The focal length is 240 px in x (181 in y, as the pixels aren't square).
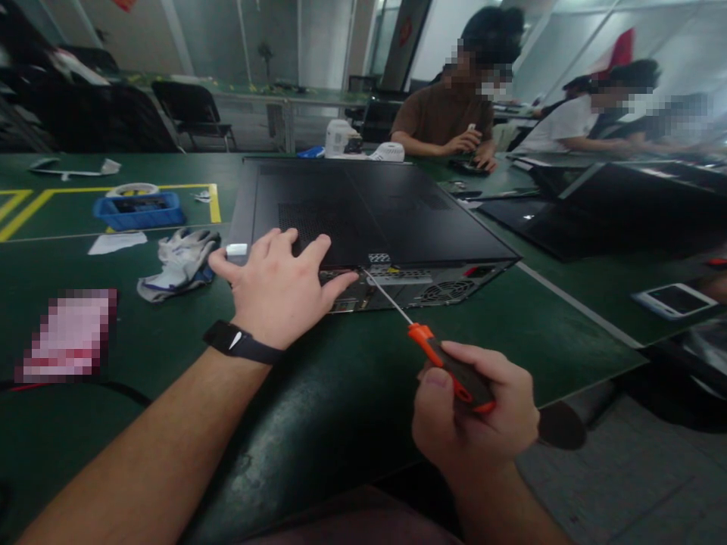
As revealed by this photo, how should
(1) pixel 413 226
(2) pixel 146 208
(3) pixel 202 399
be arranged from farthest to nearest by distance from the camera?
(1) pixel 413 226 > (2) pixel 146 208 > (3) pixel 202 399

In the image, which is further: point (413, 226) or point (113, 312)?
point (413, 226)

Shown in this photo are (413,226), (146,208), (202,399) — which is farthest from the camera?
(413,226)

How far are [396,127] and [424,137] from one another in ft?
0.503

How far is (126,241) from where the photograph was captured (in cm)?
42.7

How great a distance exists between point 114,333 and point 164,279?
0.122 metres

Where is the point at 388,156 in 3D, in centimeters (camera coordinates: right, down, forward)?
(6.2, -42.7, 67.6)

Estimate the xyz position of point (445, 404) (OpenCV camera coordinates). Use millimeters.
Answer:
(50, 113, 162)

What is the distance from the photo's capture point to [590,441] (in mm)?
997

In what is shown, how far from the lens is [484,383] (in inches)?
6.71

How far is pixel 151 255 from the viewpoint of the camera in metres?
0.409

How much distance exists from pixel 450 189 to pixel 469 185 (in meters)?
0.142

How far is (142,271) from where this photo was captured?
36.9cm

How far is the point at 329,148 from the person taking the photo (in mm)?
899

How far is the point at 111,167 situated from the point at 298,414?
0.967 metres

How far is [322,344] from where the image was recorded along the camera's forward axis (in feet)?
1.148

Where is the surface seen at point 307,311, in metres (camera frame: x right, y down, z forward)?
(-0.051, 0.045, 0.204)

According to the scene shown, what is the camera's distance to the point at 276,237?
243mm

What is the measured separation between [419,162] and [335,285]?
1097 millimetres

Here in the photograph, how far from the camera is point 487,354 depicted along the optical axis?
174 mm

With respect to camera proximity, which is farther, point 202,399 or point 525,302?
point 525,302

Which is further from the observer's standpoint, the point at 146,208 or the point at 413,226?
the point at 413,226

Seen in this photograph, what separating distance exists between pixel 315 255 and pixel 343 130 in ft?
2.970
